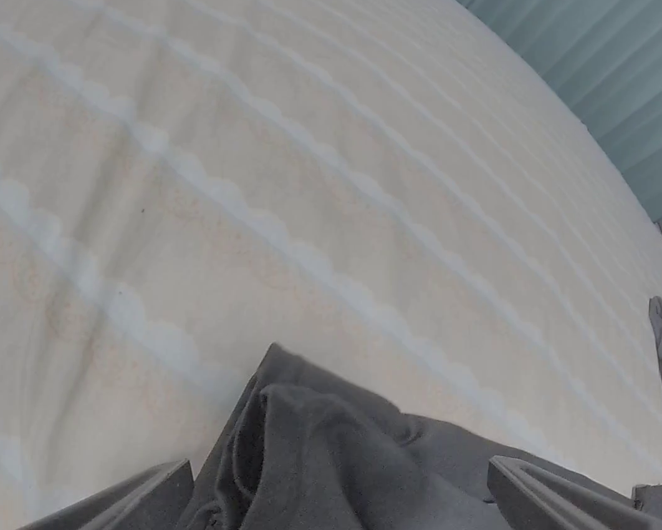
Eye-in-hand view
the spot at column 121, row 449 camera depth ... 10 cm
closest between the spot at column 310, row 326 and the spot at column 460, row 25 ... the spot at column 310, row 326
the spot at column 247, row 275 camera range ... 15 cm
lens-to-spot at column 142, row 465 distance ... 10 cm
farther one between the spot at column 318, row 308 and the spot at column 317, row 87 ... the spot at column 317, row 87
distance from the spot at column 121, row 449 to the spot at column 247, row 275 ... 9 cm
